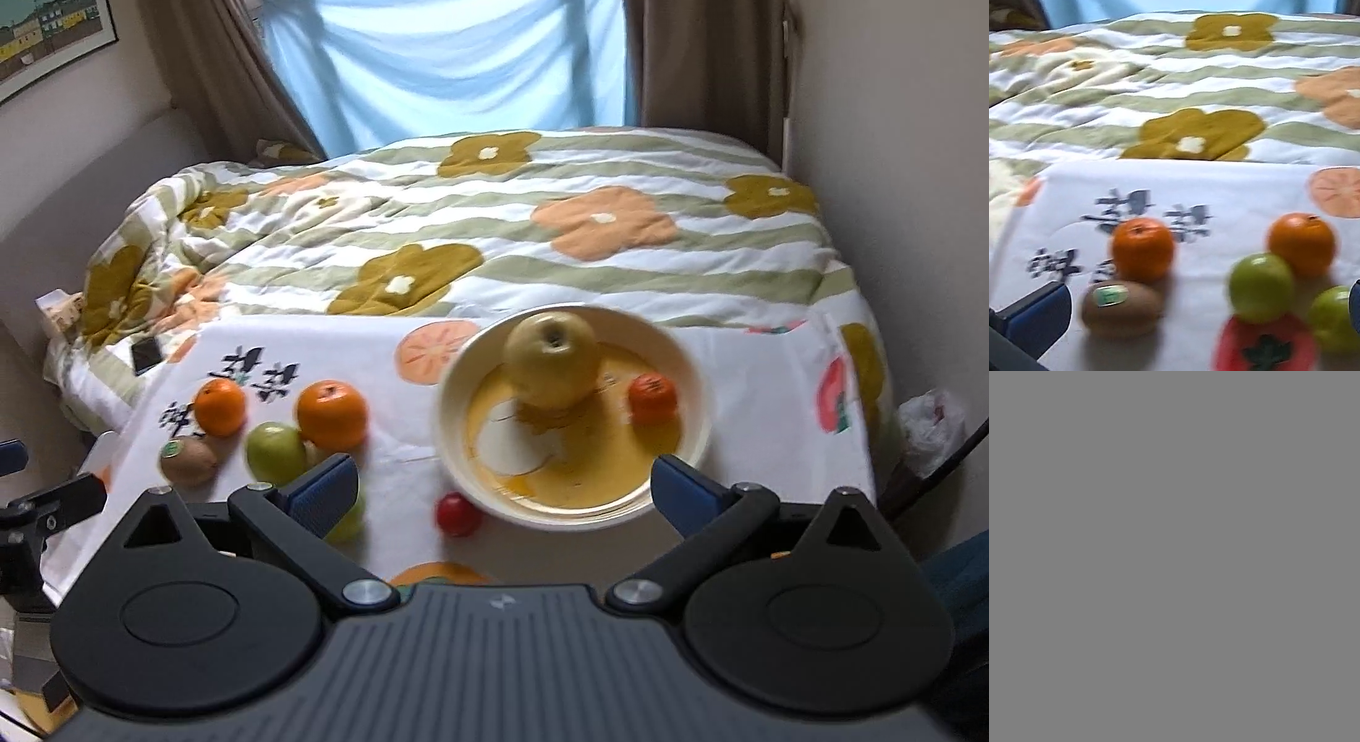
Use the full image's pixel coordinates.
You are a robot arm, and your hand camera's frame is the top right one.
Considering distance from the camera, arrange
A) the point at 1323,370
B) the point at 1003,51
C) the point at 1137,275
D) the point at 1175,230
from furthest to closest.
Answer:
the point at 1003,51
the point at 1175,230
the point at 1137,275
the point at 1323,370

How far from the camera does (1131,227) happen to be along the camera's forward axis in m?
0.37

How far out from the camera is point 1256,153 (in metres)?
0.78

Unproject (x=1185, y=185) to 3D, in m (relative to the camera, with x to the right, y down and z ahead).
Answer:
(0.012, 0.000, 0.468)

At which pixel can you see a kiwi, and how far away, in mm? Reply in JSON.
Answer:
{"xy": [1122, 309], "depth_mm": 315}

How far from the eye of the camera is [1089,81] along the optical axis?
1083 millimetres

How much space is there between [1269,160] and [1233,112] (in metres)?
0.18

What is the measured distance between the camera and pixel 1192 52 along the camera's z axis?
46.36 inches

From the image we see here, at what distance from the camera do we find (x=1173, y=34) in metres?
1.26

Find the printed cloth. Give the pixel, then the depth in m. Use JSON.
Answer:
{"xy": [1251, 190], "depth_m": 0.453}

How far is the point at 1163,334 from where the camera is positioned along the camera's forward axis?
13.09 inches

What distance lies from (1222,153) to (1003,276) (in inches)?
20.28

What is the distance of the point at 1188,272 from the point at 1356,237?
0.532 ft

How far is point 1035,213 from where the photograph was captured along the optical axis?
457mm

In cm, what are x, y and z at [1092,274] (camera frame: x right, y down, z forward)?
(-7.5, 8.0, 38.6)

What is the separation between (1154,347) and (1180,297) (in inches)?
2.08

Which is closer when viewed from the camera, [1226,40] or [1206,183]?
[1206,183]

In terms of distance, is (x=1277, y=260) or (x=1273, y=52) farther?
(x=1273, y=52)

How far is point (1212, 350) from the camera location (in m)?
0.32
